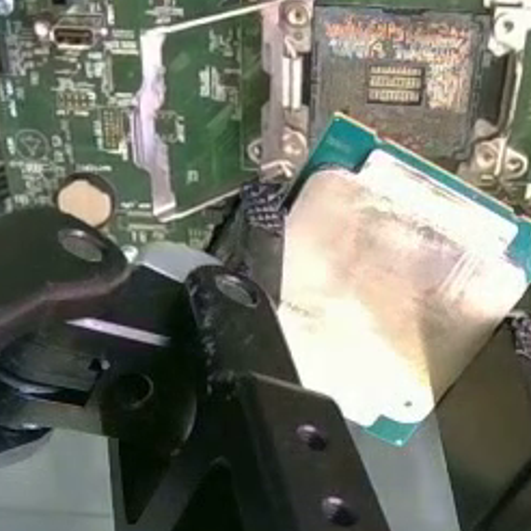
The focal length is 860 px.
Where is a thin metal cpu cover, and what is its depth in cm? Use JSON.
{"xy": [404, 264], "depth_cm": 14.2}
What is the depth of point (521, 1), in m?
0.281
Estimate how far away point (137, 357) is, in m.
0.106
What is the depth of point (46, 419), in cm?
10.1
